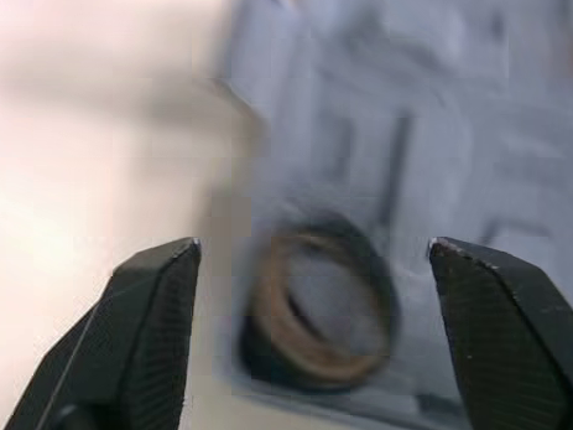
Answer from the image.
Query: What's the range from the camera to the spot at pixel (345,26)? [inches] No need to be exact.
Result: ~7in
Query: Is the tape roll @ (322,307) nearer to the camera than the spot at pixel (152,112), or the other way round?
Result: The tape roll @ (322,307)
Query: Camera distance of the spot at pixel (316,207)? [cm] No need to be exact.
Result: ~15cm
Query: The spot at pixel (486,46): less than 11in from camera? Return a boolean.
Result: True
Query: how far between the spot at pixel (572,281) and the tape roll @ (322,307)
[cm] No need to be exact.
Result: ~8cm
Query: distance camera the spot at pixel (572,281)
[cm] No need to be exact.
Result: ~15cm
